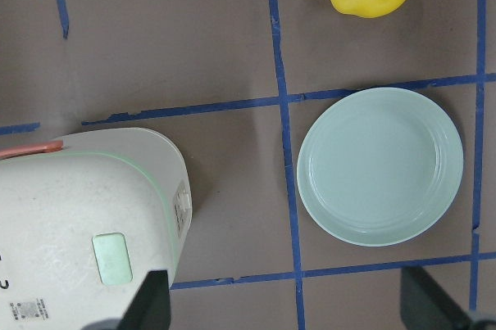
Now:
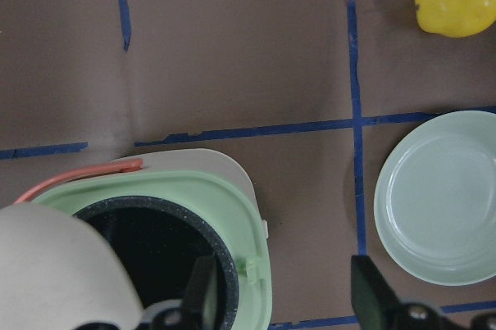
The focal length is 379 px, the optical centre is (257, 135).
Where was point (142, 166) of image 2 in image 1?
[63, 147]
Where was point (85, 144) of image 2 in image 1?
[38, 124]
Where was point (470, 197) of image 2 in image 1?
[391, 167]
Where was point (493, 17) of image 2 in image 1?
out of view
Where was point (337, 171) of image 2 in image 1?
[266, 144]
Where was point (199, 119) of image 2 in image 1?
[137, 99]
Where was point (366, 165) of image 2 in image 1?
[293, 138]
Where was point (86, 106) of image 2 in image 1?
[35, 91]
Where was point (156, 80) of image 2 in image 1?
[95, 65]
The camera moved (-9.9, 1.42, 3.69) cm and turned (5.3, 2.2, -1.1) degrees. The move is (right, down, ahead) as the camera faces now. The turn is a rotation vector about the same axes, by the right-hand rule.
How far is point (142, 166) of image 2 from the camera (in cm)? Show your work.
Same point in image 1: (63, 147)
Lens distortion: small
Corrected for the turn = (63, 147) rotated by (-5.3, -2.2, 1.1) degrees = (42, 179)
Disparity in x = 42 - 142 = -100 px
Pixels from centre = 42 - 257 = -215 px
Depth = (focal length * move right - pixels from centre * move ahead) / disparity = (379 * (-9.9) - (-215) * 3.69) / (-100) = (-3752.1 - (-793.35)) / (-100) = -2958.75 / (-100) = 29.6 cm
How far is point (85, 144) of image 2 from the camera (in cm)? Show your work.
Same point in image 1: (38, 124)
Lens distortion: small
Corrected for the turn = (38, 124) rotated by (-5.3, -2.2, 1.1) degrees = (18, 155)
Disparity in x = 18 - 85 = -67 px
Pixels from centre = 18 - 257 = -239 px
Depth = (focal length * move right - pixels from centre * move ahead) / disparity = (379 * (-9.9) - (-239) * 3.69) / (-67) = (-3752.1 - (-881.91)) / (-67) = -2870.19 / (-67) = 42.8 cm
